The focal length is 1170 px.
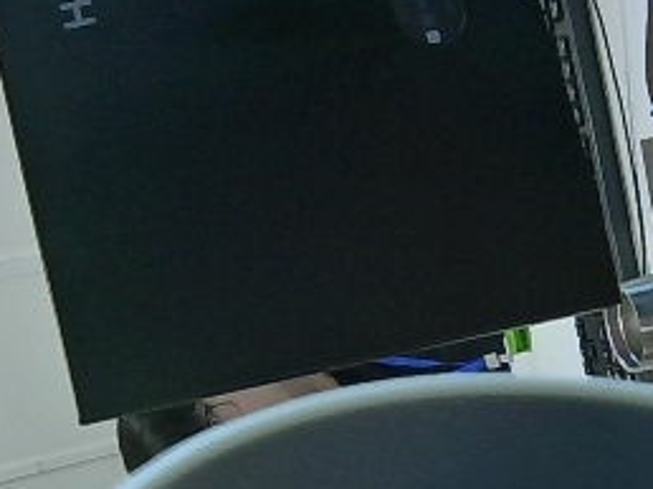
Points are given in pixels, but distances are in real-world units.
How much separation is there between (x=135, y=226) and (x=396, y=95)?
170mm

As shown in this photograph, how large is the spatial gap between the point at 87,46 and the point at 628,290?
34.8 centimetres

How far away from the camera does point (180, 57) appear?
0.684m

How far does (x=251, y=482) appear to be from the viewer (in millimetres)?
127

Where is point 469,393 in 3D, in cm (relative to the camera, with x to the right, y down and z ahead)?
(1.7, 1.8, 13.7)

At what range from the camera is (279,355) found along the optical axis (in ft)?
2.109

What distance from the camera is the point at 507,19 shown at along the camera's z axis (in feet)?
2.359

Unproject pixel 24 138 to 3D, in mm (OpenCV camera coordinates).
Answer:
(-164, -57, 660)

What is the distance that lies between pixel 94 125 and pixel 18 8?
0.259 ft

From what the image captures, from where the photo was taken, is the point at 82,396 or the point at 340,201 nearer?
the point at 82,396

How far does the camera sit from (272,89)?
26.97 inches

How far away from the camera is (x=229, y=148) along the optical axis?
672 mm

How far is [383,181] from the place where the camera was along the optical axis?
0.679 meters

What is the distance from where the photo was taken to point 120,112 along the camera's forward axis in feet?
2.199

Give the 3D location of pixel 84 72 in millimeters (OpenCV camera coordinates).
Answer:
(-134, -95, 674)

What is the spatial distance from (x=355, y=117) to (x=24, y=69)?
0.608 ft

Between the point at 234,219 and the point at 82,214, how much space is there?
0.082m

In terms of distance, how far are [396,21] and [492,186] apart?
113 mm

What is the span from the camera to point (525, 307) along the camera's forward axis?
67.2cm
